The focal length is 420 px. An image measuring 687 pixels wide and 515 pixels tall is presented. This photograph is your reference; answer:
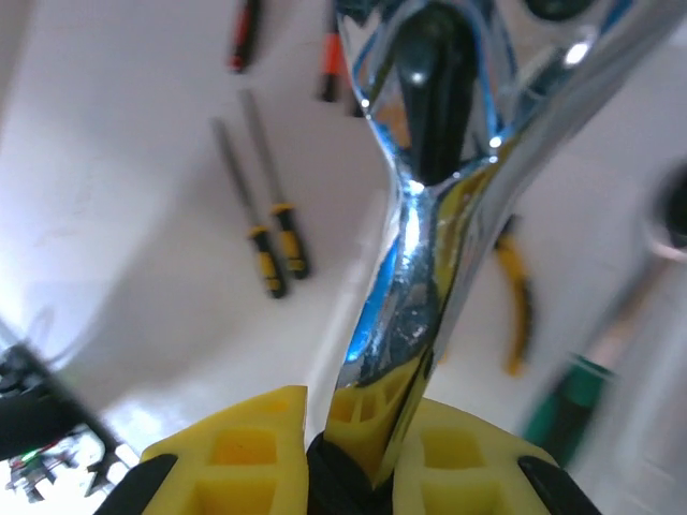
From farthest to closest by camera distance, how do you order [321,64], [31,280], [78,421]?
[31,280]
[78,421]
[321,64]

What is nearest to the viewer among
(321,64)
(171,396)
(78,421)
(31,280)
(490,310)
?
(490,310)

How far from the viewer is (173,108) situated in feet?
1.299

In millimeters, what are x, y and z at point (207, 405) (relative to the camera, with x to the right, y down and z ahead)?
(-117, 130, 369)

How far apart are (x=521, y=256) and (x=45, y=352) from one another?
20.27 inches

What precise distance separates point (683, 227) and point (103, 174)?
1.571ft

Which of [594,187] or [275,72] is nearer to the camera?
[594,187]

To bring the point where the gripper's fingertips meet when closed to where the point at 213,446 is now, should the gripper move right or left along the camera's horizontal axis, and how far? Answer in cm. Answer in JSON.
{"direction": "left", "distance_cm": 2.2}

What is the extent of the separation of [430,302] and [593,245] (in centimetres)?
22.2

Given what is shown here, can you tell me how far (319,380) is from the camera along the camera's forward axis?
319 mm

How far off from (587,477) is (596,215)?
0.492 ft

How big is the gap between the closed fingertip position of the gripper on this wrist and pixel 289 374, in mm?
248

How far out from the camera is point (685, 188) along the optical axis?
0.153m

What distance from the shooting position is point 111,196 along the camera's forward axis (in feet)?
1.424

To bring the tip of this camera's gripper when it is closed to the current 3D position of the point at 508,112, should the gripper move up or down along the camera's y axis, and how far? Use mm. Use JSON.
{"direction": "up", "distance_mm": 53}

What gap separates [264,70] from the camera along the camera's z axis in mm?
349

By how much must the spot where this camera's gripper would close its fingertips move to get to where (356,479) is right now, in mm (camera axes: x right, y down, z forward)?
(1, 0, -31)

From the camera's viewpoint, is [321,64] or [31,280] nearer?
[321,64]

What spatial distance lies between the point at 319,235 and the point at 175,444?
0.260 metres

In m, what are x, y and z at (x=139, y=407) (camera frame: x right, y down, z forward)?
(-0.197, 0.146, 0.408)

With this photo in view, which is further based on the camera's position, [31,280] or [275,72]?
[31,280]

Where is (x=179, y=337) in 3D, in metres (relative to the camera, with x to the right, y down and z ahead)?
(-0.148, 0.073, 0.386)

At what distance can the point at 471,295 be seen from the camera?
26.8 centimetres

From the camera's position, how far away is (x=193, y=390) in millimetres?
377

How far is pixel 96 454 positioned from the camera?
425 mm

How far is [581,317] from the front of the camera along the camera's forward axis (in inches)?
9.47

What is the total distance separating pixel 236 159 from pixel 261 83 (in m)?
0.066
